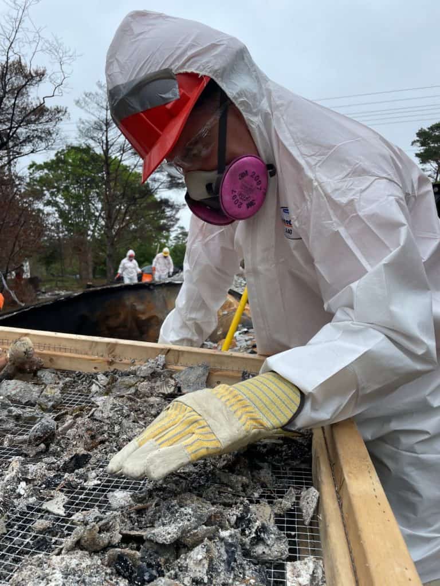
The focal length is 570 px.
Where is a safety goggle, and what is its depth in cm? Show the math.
Pixel: (196, 146)
Edges: (172, 174), (229, 102)
Apparent size = sqrt((229 - 172)**2 + (174 - 102)**2) = 92 px
Physical size ~ 12.6 cm
Distance = focal length * physical size / apparent size = 570 * 12.6 / 92 = 78.1 cm
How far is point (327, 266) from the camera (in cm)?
69.4
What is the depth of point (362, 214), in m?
0.649
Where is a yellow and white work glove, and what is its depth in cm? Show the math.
Pixel: (209, 424)
Edges: (107, 468), (297, 389)
Apparent size = sqrt((297 - 107)**2 + (468 - 389)**2) = 206 px
Physical size ~ 22.1 cm
Distance = focal length * physical size / apparent size = 570 * 22.1 / 206 = 61.2 cm
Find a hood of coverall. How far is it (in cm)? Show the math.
Pixel: (192, 56)
Edges: (118, 28), (270, 107)
Apparent size = sqrt((270 - 118)**2 + (107 - 28)**2) = 171 px
Physical size ~ 21.9 cm
Distance = focal length * physical size / apparent size = 570 * 21.9 / 171 = 73.0 cm
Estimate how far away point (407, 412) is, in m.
0.738
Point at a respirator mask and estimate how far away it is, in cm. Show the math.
Pixel: (224, 181)
Edges: (203, 127), (238, 218)
Apparent size = sqrt((238 - 203)**2 + (218 - 127)**2) = 97 px
Physical size ~ 13.2 cm
Distance = focal length * physical size / apparent size = 570 * 13.2 / 97 = 77.6 cm
